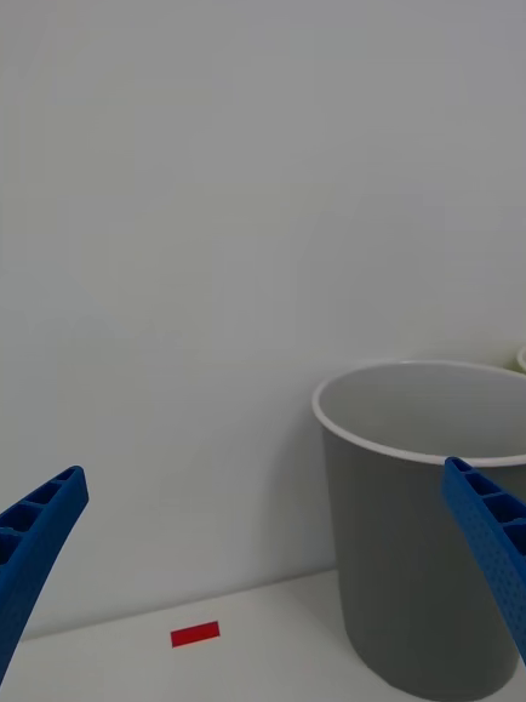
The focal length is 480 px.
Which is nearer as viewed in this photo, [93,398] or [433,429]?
[93,398]

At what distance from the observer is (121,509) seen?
1.508 ft

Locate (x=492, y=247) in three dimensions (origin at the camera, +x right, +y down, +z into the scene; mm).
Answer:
(236, -106, 482)

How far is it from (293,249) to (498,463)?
242mm

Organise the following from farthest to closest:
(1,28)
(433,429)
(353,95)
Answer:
(433,429)
(353,95)
(1,28)

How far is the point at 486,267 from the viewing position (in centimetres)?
48.6

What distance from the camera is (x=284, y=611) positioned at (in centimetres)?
48.6

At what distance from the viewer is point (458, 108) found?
0.439 metres

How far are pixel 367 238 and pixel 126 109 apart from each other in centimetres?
23.5

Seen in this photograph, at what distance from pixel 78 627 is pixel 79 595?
3.7cm

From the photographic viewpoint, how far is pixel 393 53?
41.2 centimetres

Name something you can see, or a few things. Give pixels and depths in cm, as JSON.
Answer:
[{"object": "gray bin", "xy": [429, 520], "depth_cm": 32.2}]

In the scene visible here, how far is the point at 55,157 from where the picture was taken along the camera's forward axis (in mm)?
367

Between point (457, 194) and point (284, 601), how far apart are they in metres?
0.448

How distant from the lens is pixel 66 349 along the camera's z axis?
40.8 centimetres

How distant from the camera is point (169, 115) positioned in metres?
0.379

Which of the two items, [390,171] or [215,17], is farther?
[390,171]

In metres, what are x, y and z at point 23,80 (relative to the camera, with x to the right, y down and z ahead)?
(-0.178, -0.201, 0.349)
